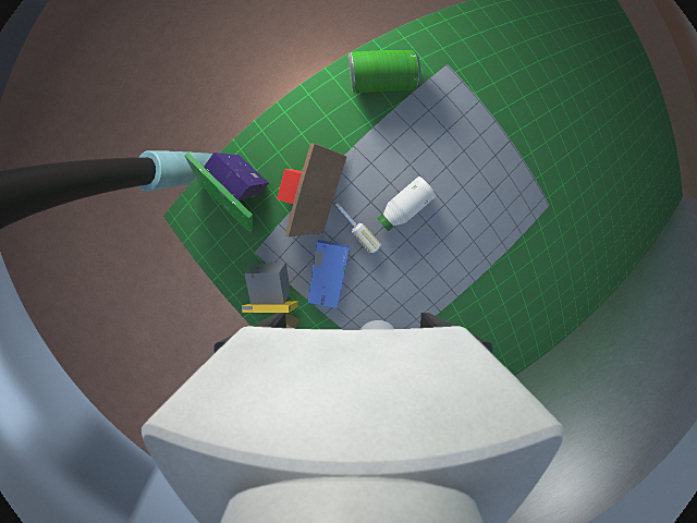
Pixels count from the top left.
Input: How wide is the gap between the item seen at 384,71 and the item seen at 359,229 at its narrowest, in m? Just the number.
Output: 0.194
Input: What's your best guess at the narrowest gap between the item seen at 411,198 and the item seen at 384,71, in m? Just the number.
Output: 0.153
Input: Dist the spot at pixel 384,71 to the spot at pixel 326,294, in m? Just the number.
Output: 0.411
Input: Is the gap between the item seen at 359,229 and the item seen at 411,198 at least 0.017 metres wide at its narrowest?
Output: Yes.
